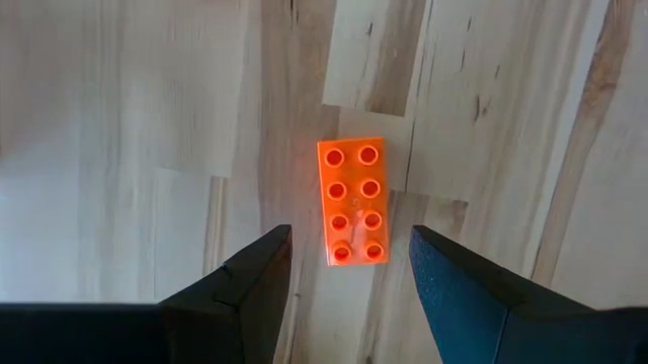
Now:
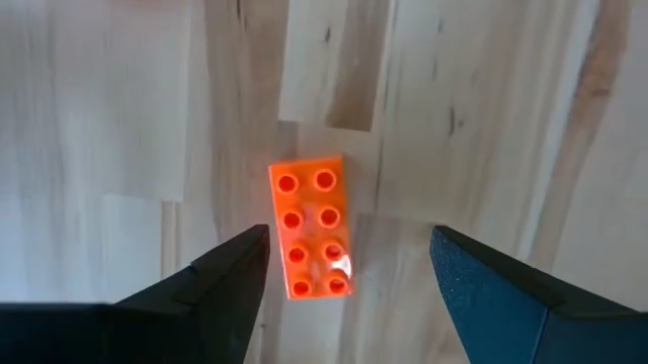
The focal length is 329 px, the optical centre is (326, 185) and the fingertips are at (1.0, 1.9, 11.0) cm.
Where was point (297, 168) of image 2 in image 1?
[343, 144]
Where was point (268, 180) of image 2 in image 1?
[316, 155]
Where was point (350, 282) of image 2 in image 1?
[386, 249]
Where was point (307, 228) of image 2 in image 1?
[350, 198]
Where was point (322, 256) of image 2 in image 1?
[362, 224]
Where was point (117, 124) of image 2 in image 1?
[174, 104]
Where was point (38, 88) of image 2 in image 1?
[105, 69]
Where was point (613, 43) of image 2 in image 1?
[618, 43]
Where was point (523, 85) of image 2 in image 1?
[540, 78]
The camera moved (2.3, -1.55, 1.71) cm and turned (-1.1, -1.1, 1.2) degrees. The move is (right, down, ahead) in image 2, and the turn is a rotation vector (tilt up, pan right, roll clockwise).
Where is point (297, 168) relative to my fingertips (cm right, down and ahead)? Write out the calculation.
Match in image 1: (343, 144)
Lens distortion: small
Corrected for the turn = (343, 144) rotated by (1.1, 1.1, -1.2) degrees = (348, 137)
Shift in x = 348 - 297 = 51 px
Pixels from centre = 348 - 326 = 22 px
Depth = (focal length * move right - pixels from centre * move ahead) / shift = (329 * 2.3 - 22 * 1.71) / 51 = (756.7 - 37.62) / 51 = 719.08 / 51 = 14.1 cm
Right of the camera = (x - centre x) * depth / focal length = (297 - 326) * 14.1 / 329 = -1.2 cm
Down from the camera = (y - centre y) * depth / focal length = (168 - 185) * 14.1 / 329 = -0.7 cm
From the fingertips = (right, down, depth) - fingertips = (-1.2, -0.7, 14.1) - (1.0, 1.9, 11.0) = (-2.2, -2.6, 3.1) cm
Would closing now pinch that exact spot? no
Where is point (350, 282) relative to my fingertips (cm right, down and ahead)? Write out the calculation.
Match in image 1: (386, 249)
Lens distortion: small
Corrected for the turn = (386, 249) rotated by (1.1, 1.1, -1.2) degrees = (394, 241)
Shift in x = 394 - 350 = 44 px
Pixels from centre = 394 - 326 = 68 px
Depth = (focal length * move right - pixels from centre * move ahead) / shift = (329 * 2.3 - 68 * 1.71) / 44 = (756.7 - 116.28) / 44 = 640.42 / 44 = 14.6 cm
Right of the camera = (x - centre x) * depth / focal length = (350 - 326) * 14.6 / 329 = 1.1 cm
Down from the camera = (y - centre y) * depth / focal length = (282 - 185) * 14.6 / 329 = 4.3 cm
From the fingertips = (right, down, depth) - fingertips = (1.1, 4.3, 14.6) - (1.0, 1.9, 11.0) = (0.1, 2.4, 3.6) cm
Would closing now pinch that exact spot? no
